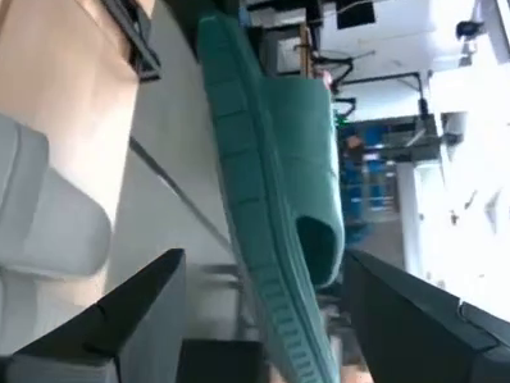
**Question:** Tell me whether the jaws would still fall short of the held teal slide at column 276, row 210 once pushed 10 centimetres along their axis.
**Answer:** No.

